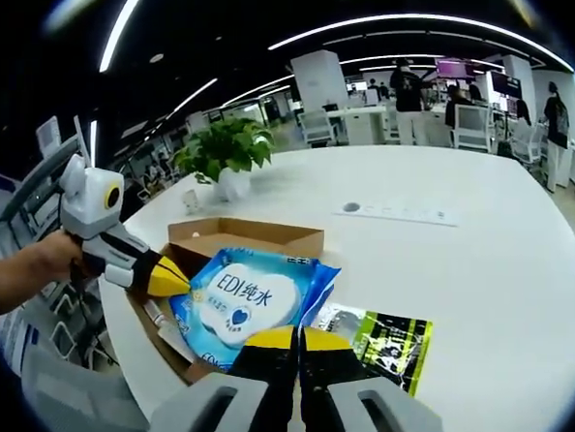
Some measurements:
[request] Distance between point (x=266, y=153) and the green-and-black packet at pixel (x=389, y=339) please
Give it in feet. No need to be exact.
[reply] 2 ft
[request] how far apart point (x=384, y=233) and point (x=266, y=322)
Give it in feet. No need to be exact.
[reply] 1 ft
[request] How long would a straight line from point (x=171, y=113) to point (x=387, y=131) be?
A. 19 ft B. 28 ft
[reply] A.
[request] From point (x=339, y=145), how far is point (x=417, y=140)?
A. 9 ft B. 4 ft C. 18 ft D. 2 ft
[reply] B.
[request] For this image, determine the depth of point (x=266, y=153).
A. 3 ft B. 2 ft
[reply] B.
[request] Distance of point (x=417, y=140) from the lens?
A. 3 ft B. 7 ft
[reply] B.
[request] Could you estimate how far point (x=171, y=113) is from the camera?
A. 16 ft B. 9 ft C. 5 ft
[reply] A.
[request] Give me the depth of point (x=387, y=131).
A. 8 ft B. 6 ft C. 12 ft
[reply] A.
